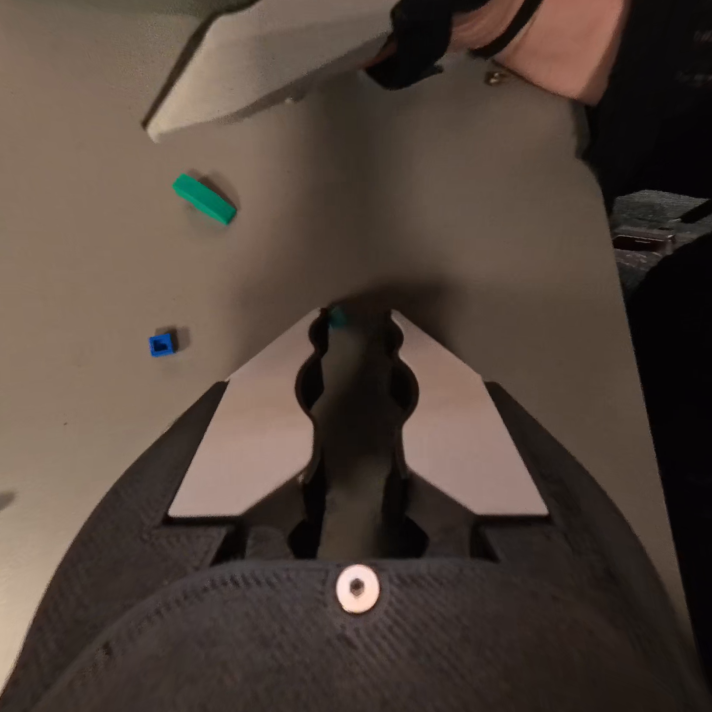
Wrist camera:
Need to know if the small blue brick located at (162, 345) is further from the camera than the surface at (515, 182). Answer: no
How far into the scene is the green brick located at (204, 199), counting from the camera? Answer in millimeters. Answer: around 150 mm
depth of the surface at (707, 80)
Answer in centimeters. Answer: around 15.9 cm
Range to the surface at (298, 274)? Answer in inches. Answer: around 6.2 in
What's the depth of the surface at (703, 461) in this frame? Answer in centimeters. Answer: around 17.2 cm
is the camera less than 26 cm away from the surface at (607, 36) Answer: yes
